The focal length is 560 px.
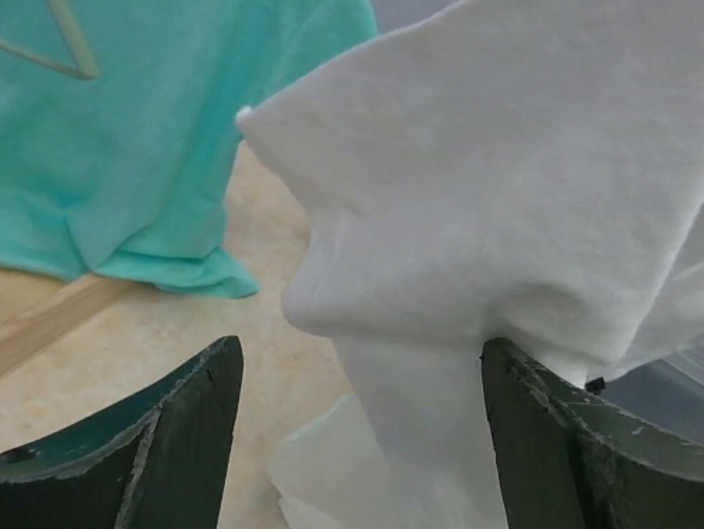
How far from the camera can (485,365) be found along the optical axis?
0.482 ft

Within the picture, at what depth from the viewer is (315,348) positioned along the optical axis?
66.5cm

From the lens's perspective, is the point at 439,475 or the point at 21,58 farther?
the point at 21,58

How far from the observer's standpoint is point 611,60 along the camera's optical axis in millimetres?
123

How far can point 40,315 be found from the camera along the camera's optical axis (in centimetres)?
54.2

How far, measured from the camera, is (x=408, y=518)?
6.73 inches

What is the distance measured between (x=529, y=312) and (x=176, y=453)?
0.296ft

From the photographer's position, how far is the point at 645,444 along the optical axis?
0.080 metres

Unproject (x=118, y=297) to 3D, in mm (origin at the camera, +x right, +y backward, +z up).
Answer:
(-267, -633, -37)

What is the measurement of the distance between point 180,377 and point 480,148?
8.8cm

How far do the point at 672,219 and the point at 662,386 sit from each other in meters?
0.771

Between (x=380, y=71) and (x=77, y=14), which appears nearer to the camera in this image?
(x=380, y=71)

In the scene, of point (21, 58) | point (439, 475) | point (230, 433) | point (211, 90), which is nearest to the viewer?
point (230, 433)

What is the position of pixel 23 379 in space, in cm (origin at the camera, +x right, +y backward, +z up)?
(-32.3, -54.0, -11.3)

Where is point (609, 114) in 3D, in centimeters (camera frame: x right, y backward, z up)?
(5.9, -12.7, 3.5)

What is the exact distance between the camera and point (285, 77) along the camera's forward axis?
1.590 ft

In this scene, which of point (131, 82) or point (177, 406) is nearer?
point (177, 406)

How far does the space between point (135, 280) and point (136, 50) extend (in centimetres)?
23.5

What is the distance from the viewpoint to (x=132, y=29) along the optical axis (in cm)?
52.4

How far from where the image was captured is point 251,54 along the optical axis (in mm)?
493

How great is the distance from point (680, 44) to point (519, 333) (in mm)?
76

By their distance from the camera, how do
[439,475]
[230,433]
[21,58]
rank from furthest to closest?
1. [21,58]
2. [439,475]
3. [230,433]

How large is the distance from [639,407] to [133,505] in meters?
0.794
